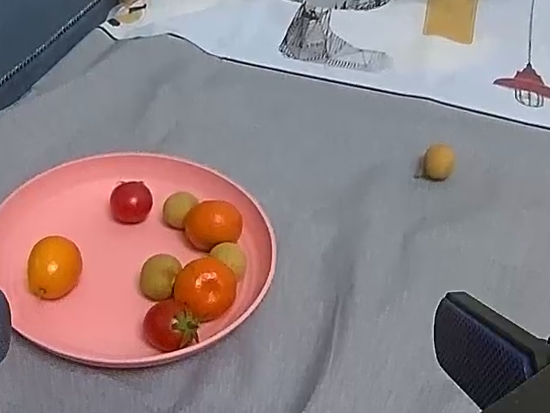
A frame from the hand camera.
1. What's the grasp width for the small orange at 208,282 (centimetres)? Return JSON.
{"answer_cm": 4}
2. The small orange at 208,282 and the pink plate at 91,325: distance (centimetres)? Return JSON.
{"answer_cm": 8}
